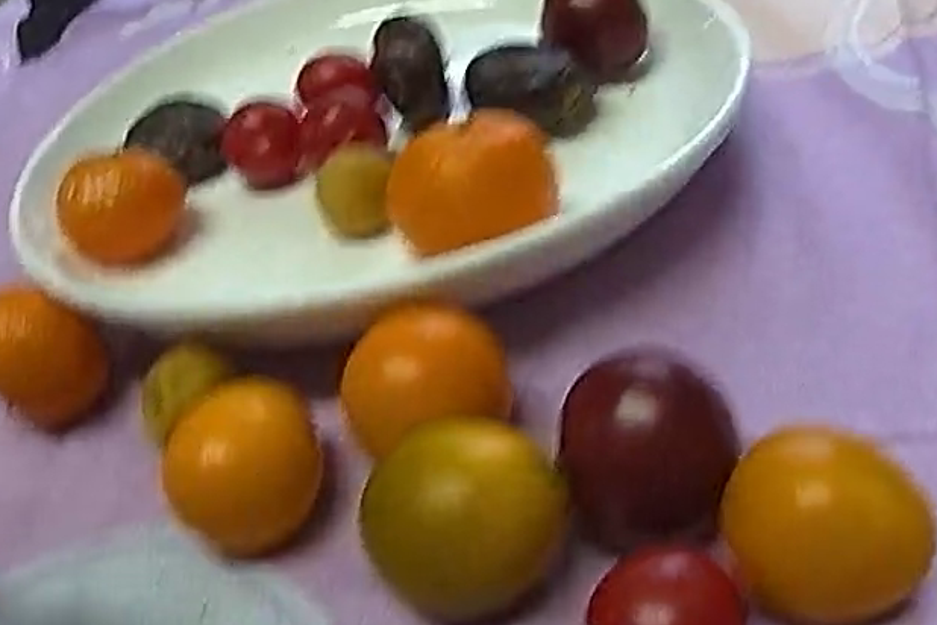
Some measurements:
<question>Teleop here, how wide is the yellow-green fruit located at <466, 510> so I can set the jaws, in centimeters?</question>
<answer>It's about 3.8 cm across.</answer>
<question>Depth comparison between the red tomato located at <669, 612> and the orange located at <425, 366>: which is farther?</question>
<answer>Probably the orange.</answer>
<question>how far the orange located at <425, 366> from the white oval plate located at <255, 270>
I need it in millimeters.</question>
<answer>Estimated: 103 mm.</answer>
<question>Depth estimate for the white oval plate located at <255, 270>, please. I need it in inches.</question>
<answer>Maybe 10.7 in.</answer>
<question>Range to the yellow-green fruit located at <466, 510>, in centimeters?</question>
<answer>I'd estimate 16.8 cm.</answer>
